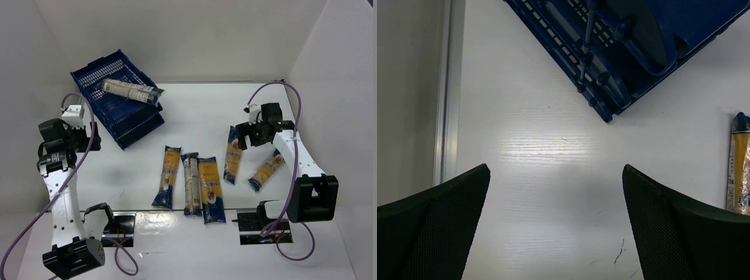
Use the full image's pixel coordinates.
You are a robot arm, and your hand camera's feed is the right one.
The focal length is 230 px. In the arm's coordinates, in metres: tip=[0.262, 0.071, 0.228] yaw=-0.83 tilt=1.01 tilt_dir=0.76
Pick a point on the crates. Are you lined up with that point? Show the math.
Crates: pixel (692, 23)
Going straight down, the gripper lands at: (563, 170)
Offset right in the picture ~ 0.091 m
Offset up in the picture ~ 0.095 m
Picture right, in the arm's axes = (cos(yaw), sin(yaw)) = (cos(-0.83), sin(-0.83)) = (0.675, -0.738)
Picture up, in the arm's axes = (-sin(yaw), cos(yaw)) = (0.738, 0.675)
Move = offset right * picture right + offset up * picture up = 0.091 * (0.675, -0.738) + 0.095 * (0.738, 0.675) = (0.132, -0.003) m
New position = tip + move = (0.262, 0.071) + (0.132, -0.003) = (0.394, 0.068) m
Length of the move = sqrt(0.132**2 + (-0.003)**2) = 0.132 m
Lined up (within 0.02 m)? 0.132 >= 0.02, so no
